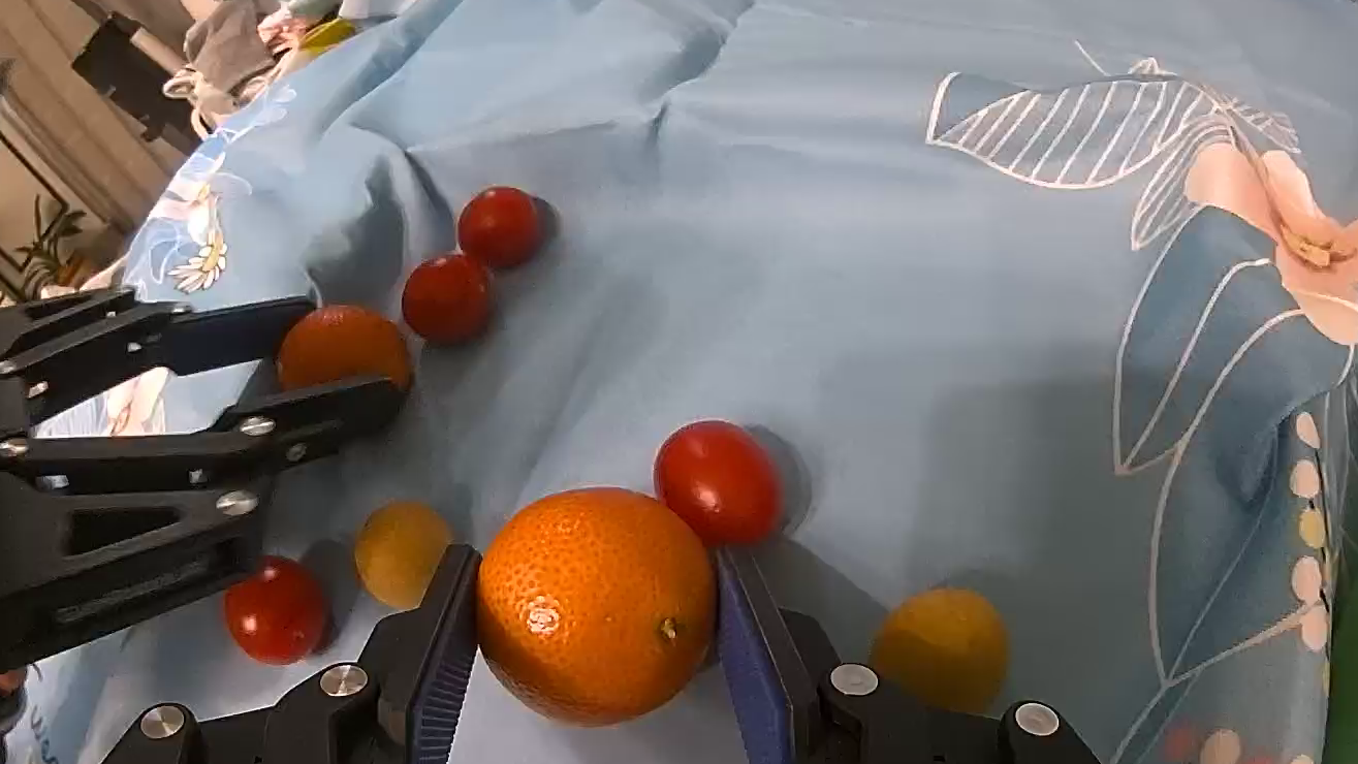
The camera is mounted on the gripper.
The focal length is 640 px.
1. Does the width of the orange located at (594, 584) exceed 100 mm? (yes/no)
No.
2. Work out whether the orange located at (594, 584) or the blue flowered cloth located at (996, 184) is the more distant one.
The blue flowered cloth.
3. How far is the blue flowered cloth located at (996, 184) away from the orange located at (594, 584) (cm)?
~14.7 cm.
